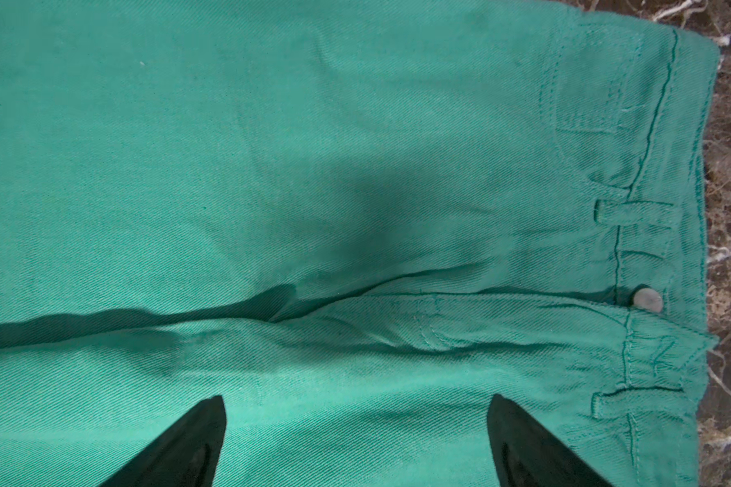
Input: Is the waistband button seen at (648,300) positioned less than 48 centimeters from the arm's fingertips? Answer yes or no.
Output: yes
